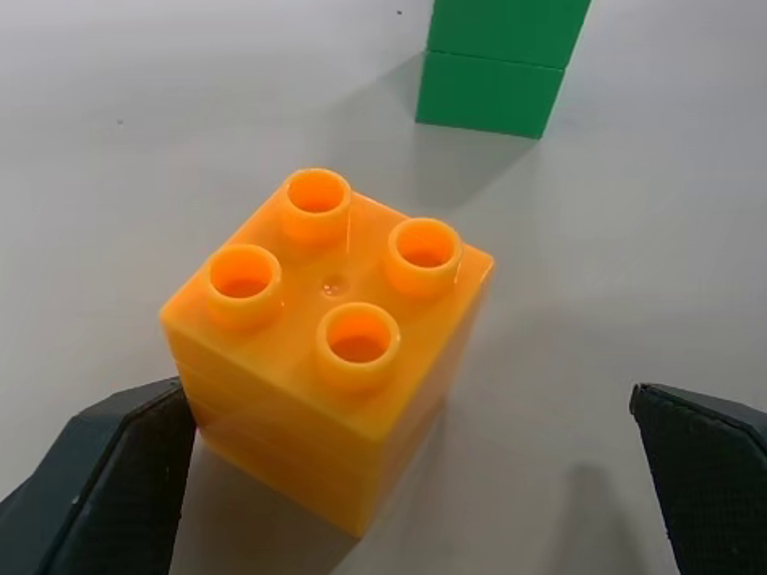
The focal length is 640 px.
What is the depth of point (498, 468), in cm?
10.5
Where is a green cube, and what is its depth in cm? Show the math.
Position in the image: (467, 93)
Endpoints: (422, 86), (552, 104)
Size in the image = sqrt((552 - 422)**2 + (104 - 86)**2) = 131 px
Physical size ~ 3.0 cm
Depth = focal length * physical size / size in the image = 640 * 3.0 / 131 = 14.7 cm
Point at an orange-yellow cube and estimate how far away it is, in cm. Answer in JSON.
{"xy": [317, 336], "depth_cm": 7.3}
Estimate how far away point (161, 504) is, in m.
0.08
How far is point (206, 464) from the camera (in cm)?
10.4
